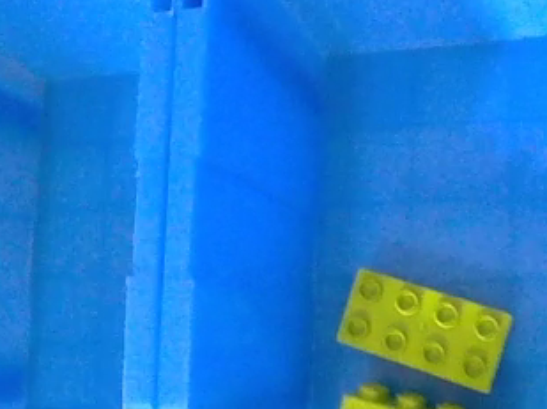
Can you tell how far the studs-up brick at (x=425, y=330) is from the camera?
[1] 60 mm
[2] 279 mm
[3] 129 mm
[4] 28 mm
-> [2] 279 mm
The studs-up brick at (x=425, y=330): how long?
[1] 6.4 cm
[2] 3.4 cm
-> [1] 6.4 cm
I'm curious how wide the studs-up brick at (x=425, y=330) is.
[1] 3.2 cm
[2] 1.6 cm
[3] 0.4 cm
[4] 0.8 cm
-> [1] 3.2 cm
